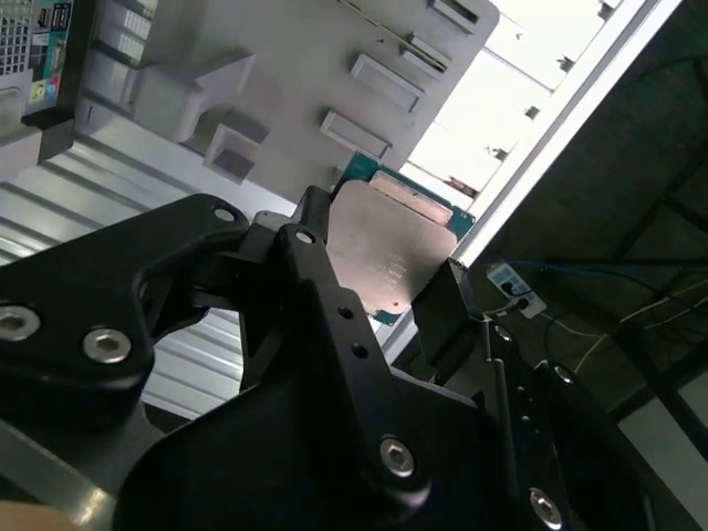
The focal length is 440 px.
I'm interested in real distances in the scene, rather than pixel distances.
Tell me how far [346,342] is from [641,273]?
1522 mm

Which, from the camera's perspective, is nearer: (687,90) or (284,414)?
(284,414)

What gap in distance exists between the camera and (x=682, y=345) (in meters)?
1.460

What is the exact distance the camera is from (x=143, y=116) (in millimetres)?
216

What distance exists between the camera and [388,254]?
5.81 inches

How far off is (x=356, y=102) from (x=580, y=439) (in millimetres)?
298

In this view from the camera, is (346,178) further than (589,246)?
No

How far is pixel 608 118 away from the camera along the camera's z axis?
111.4 centimetres

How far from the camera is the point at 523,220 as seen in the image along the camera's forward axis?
1.263m

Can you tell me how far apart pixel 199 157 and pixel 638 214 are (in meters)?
1.288

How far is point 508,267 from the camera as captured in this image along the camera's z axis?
133.0 centimetres

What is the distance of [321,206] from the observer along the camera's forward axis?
0.442 ft

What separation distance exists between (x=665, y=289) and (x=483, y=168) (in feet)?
4.307

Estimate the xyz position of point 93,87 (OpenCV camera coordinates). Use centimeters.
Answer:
(-20.9, -14.1, 35.0)

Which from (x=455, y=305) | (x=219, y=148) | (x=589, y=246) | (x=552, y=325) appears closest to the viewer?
(x=455, y=305)

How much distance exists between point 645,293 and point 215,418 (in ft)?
5.210

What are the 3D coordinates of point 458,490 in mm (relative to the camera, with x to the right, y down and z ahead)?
(17, 37, 71)

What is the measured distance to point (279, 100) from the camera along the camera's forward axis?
1.127ft

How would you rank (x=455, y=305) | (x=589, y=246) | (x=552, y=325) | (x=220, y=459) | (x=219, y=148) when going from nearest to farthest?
1. (x=220, y=459)
2. (x=455, y=305)
3. (x=219, y=148)
4. (x=589, y=246)
5. (x=552, y=325)

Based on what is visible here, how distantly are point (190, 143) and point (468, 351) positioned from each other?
0.322 metres

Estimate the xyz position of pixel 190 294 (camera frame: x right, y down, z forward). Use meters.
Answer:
(-0.037, 0.007, 0.099)

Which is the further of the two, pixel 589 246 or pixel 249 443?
pixel 589 246

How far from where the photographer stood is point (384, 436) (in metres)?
0.064
